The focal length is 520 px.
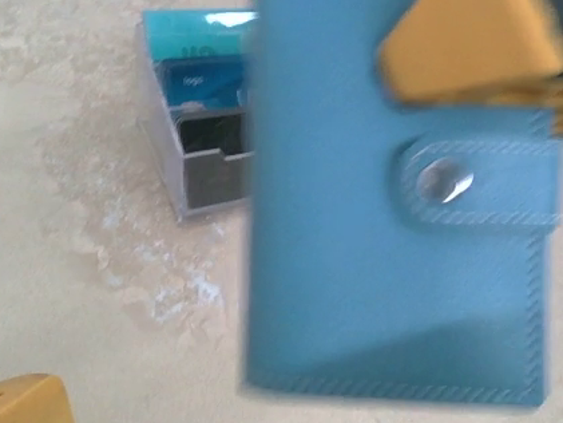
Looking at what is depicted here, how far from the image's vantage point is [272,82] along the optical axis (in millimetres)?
127

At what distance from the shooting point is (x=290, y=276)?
12.1cm

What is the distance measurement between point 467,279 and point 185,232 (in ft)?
0.757

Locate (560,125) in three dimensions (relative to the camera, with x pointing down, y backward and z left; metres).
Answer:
(-0.023, -0.136, -0.076)

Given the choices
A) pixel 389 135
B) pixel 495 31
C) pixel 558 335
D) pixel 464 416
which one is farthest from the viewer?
pixel 558 335

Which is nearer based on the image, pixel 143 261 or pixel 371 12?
pixel 371 12

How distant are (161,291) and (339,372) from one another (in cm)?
19.9

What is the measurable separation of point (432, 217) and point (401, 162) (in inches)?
0.58

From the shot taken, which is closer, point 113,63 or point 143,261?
point 143,261

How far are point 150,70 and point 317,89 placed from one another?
0.225 meters

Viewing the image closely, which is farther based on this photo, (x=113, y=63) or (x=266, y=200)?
(x=113, y=63)

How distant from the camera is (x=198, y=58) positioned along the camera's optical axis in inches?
13.16

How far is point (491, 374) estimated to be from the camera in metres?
0.116

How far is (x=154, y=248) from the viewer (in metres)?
0.315

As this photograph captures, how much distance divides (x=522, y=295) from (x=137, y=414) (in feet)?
0.669

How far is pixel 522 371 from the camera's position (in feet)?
0.382

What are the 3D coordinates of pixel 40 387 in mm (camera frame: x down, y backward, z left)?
(29, -90, 40)

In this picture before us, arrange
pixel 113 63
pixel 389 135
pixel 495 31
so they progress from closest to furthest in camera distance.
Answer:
pixel 495 31 → pixel 389 135 → pixel 113 63

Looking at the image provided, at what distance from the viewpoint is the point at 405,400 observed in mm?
114

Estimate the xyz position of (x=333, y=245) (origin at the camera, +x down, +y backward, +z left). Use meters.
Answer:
(0.008, -0.122, -0.012)

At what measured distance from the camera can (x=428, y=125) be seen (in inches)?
4.83

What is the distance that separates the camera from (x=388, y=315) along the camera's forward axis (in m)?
0.119
